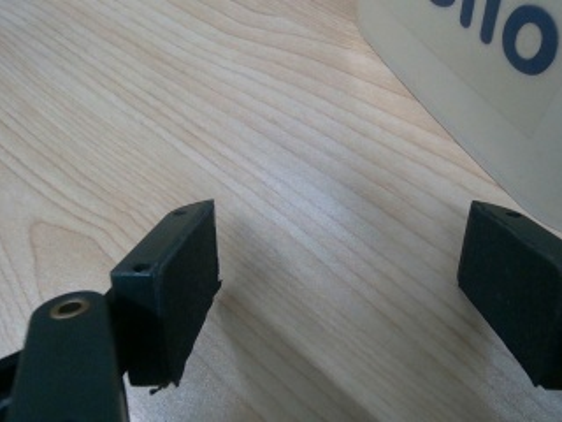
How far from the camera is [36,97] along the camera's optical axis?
16.8 cm

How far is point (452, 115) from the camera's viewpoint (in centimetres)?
12.2

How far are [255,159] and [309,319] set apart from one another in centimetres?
5.9

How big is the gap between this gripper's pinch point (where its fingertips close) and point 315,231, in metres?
0.007

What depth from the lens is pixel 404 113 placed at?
13.5cm

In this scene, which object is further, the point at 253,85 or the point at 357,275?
the point at 253,85

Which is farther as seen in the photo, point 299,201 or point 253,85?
point 253,85

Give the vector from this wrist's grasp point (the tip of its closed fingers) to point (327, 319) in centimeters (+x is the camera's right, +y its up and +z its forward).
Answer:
(-0.2, -2.3, -0.9)

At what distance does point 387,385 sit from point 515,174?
0.070 meters

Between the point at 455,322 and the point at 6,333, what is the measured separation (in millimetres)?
126

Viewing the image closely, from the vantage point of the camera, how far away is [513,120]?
3.81 inches

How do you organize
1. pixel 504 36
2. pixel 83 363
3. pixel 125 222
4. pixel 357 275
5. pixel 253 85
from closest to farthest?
pixel 83 363
pixel 504 36
pixel 357 275
pixel 125 222
pixel 253 85

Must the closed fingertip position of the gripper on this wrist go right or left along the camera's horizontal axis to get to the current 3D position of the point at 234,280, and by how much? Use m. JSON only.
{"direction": "left", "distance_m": 0.028}

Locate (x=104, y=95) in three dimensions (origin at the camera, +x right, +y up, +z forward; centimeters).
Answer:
(-7.3, 4.8, 16.3)

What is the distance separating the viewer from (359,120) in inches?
5.37

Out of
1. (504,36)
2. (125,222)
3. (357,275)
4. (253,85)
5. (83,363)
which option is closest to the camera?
(83,363)

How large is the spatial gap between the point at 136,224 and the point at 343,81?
3.63 inches

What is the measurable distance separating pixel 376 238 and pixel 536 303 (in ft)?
0.166

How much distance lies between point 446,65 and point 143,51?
0.430 ft

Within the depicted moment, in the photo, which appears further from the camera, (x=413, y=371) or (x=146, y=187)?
(x=146, y=187)

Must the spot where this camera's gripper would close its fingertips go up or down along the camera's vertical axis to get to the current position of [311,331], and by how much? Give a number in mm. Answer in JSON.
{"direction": "down", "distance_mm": 26}

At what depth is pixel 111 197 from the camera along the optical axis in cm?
13.4

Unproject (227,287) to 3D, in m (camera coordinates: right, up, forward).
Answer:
(-0.015, -0.022, 0.112)

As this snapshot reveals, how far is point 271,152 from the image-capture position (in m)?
0.135

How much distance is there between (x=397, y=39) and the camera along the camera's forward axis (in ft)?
0.434

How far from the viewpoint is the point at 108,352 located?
0.178ft

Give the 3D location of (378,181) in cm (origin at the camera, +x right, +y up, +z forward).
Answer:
(3.2, 0.9, 12.2)
